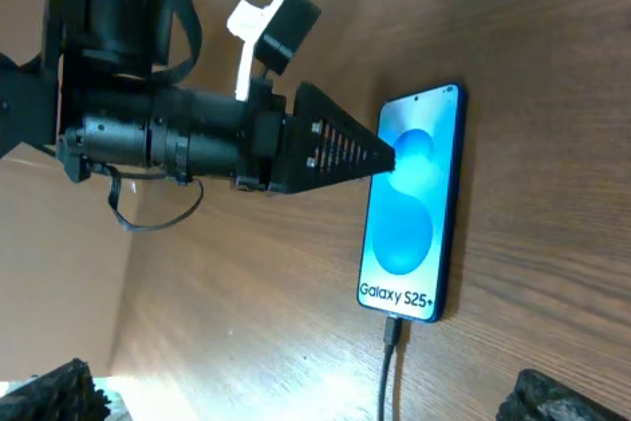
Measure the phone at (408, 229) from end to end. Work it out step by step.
Physical size ≈ 15.8 cm
Edge pixels: (398, 315), (426, 91)
Size in the image = √((426 − 398)² + (315 − 91)²) = 226 px
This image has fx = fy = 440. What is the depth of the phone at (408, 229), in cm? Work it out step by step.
Depth = focal length × physical size ÷ size in the image = 440 × 15.8 ÷ 226 = 30.8 cm
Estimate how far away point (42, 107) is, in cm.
23.1
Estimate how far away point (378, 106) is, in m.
0.359
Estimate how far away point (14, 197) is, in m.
0.765
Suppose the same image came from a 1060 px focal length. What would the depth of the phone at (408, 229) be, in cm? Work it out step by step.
Depth = focal length × physical size ÷ size in the image = 1060 × 15.8 ÷ 226 = 74.1 cm
